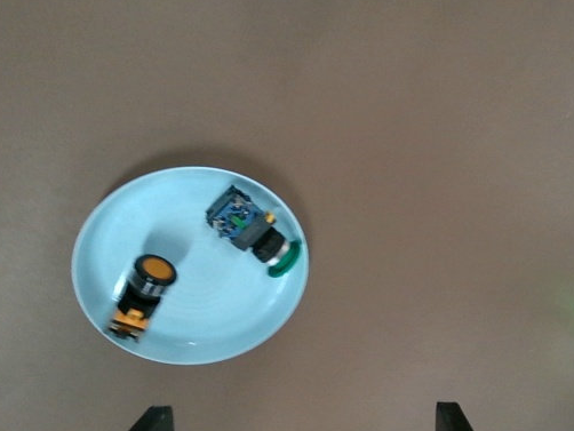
Input: From this photo, how wide is the light blue plate @ (223, 308)?
(1) 100 mm
(2) 186 mm
Output: 2
Input: What's the range from the camera to the light blue plate @ (223, 308)?
(1) 626 mm
(2) 410 mm
Output: 2
